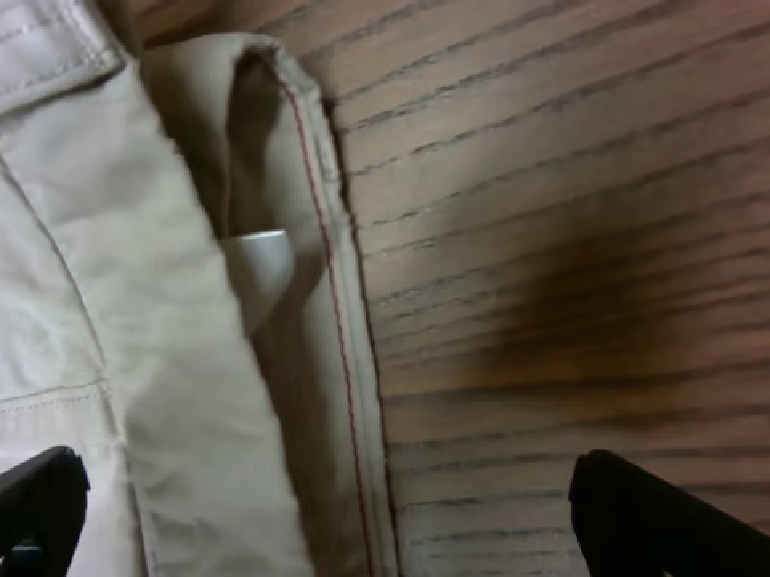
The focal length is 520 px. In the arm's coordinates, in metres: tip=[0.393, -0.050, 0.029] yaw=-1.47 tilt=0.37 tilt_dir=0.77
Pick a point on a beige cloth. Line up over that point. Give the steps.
Beige cloth: pixel (16, 202)
Spot straight below the gripper: (363, 403)
Offset right in the image ≈ -0.066 m
Offset up in the image ≈ 0.050 m
Image right, in the arm's axes = (cos(yaw), sin(yaw)) = (cos(-1.47), sin(-1.47)) = (0.101, -0.995)
Image up, in the arm's axes = (-sin(yaw), cos(yaw)) = (0.995, 0.101)
Move = offset right × image right + offset up × image up = -0.066 × (0.101, -0.995) + 0.050 × (0.995, 0.101) = (0.043, 0.071) m
New position = tip + move = (0.393, -0.050) + (0.043, 0.071) = (0.436, 0.021) m
Length of the move = √(0.043² + 0.071²) = 0.083 m
Lined up before moving (within 0.02 m)? 0.083 ≥ 0.02, so no
